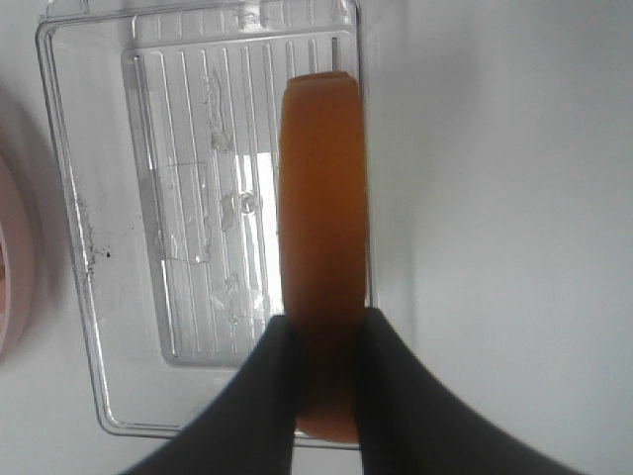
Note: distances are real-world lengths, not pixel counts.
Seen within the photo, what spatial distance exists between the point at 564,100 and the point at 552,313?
0.336 ft

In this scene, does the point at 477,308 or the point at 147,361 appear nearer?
the point at 477,308

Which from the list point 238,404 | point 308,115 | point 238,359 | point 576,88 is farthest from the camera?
point 238,359

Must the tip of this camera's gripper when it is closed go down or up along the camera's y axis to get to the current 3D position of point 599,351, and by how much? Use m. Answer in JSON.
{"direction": "down", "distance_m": 0.034}

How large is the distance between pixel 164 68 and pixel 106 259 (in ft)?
0.366

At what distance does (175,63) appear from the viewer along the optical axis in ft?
0.821

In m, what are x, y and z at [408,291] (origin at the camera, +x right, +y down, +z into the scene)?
(0.048, 0.037, 0.257)

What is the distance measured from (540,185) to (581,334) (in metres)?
0.078

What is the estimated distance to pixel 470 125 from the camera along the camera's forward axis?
0.235 metres

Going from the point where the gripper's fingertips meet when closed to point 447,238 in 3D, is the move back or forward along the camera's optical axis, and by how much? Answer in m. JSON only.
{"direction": "forward", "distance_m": 0.127}

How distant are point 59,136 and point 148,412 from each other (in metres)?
0.167

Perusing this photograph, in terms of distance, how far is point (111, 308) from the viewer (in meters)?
0.287

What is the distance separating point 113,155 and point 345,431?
20.9cm

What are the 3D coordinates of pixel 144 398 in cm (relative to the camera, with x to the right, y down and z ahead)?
(-10.2, 10.6, 29.6)

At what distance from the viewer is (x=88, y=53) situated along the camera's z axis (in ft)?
0.841

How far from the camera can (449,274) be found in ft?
0.824

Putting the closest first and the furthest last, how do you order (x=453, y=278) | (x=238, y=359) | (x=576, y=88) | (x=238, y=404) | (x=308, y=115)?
(x=238, y=404), (x=308, y=115), (x=576, y=88), (x=453, y=278), (x=238, y=359)

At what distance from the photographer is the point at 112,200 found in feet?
0.893

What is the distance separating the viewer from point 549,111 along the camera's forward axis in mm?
228

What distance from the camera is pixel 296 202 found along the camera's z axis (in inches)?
4.00

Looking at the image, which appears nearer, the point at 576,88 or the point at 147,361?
the point at 576,88

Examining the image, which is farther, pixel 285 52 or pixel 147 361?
pixel 147 361

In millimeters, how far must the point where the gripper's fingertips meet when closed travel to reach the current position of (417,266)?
143

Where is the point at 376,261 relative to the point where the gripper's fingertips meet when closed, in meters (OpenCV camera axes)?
(0.031, -0.009, 0.136)

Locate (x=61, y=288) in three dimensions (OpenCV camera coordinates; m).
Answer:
(-0.148, 0.040, 0.290)

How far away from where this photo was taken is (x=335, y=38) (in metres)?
0.234

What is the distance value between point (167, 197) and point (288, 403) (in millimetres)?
198
